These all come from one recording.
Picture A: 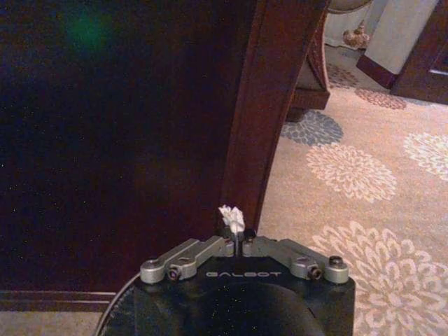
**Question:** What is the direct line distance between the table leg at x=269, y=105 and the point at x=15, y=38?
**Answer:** 27.4cm.

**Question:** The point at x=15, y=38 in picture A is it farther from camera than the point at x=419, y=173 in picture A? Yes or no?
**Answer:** No.

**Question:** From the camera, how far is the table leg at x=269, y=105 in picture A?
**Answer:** 33.2cm.

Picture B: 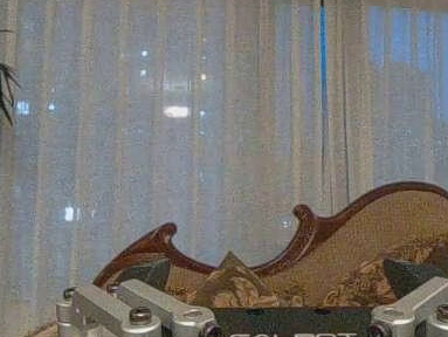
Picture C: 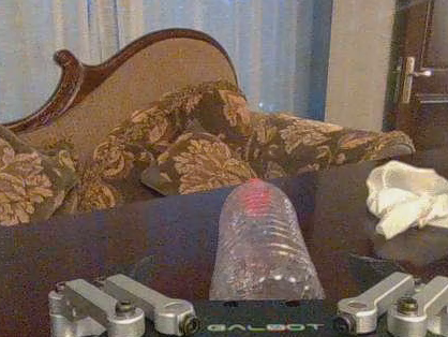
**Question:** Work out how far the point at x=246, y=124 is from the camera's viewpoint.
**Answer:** 177.3cm.

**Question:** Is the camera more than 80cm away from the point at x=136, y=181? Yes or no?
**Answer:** Yes.

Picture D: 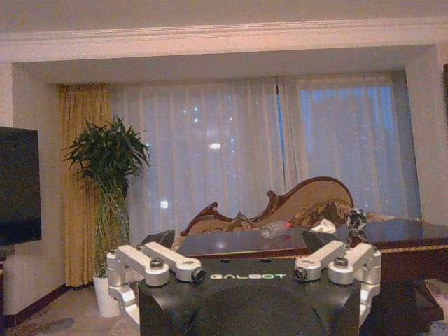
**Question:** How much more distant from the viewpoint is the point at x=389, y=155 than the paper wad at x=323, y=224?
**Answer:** 213.3cm.

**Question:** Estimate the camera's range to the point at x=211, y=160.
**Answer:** 341.1cm.

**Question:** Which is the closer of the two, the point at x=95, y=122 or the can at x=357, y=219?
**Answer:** The can at x=357, y=219.

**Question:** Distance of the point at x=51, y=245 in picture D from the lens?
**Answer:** 292.0cm.

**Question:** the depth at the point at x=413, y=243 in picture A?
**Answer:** 77.3cm.

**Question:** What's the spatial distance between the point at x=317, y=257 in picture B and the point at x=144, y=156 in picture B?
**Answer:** 111.4cm.

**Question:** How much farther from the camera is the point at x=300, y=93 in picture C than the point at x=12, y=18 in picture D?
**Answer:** 89.5cm.

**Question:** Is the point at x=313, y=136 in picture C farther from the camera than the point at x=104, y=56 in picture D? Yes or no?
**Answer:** No.

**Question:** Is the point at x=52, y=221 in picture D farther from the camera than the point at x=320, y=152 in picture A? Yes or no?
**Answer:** Yes.

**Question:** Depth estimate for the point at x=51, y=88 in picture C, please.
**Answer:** 218.8cm.

